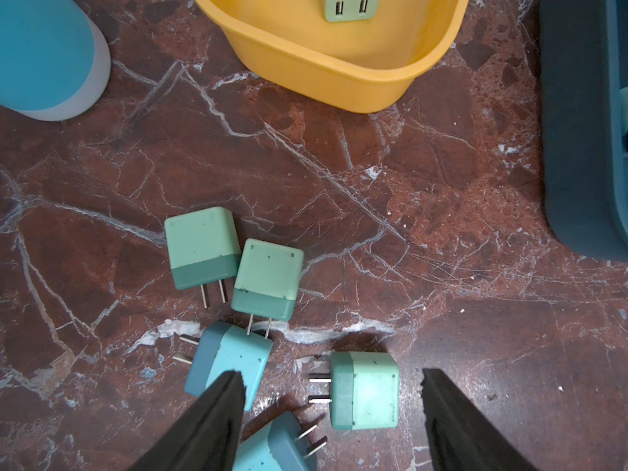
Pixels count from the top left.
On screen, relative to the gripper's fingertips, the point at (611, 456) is lower.
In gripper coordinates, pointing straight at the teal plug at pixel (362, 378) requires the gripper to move down.
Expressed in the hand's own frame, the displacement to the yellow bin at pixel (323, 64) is 0.4 centimetres to the left, 10.0 centimetres up and 10.4 centimetres forward.
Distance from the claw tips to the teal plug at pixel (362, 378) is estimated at 9.2 centimetres.
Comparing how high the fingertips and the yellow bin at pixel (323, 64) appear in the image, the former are lower.
